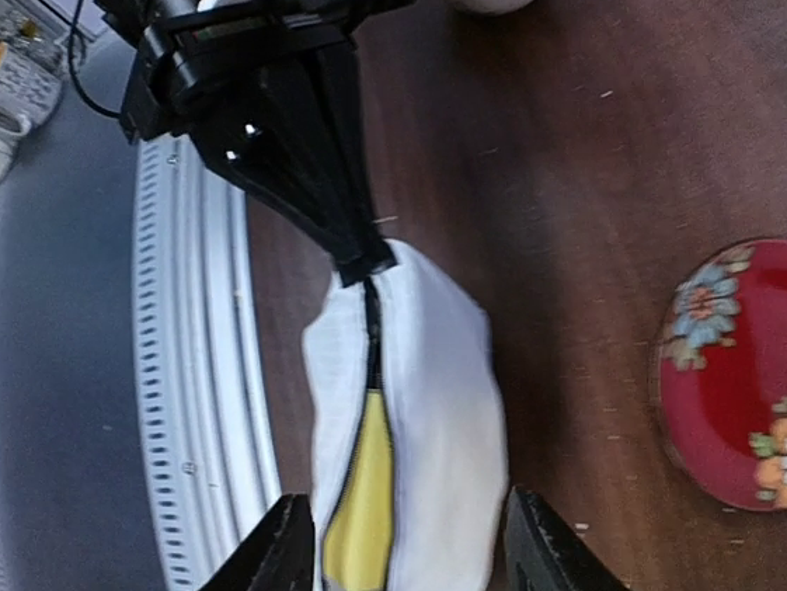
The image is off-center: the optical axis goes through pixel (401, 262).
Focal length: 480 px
[request] With axes x forward, y right, z up, give the vector in inches that goes from the camera to the white zip pouch.
[reply] (6.5, 0.1, -2.4)
